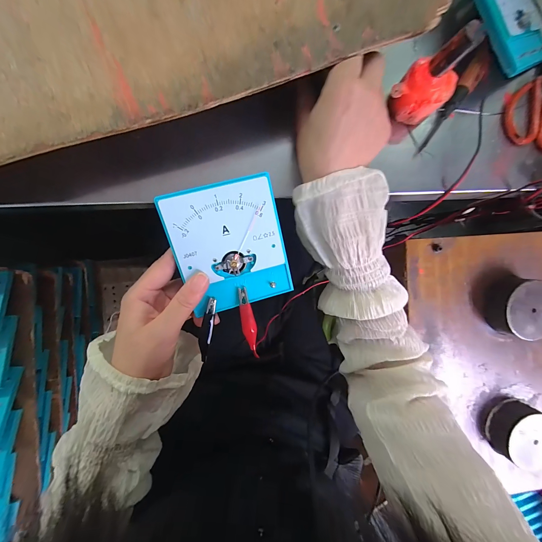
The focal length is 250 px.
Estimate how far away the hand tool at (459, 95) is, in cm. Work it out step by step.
Edge pixels: (487, 45), (415, 155)
Actual size parallel to the image plane ≈ 13.9 cm
Apparent size = √((487 − 415)² + (155 − 45)²) = 131 px
Depth = focal length × actual size ÷ apparent size = 250 × 13.9 ÷ 131 = 26.5 cm
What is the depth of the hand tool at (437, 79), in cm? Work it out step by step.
Edge pixels: (392, 119), (483, 28)
Actual size parallel to the image plane ≈ 11.6 cm
Apparent size = √((483 − 392)² + (119 − 28)²) = 129 px
Depth = focal length × actual size ÷ apparent size = 250 × 11.6 ÷ 129 = 22.5 cm
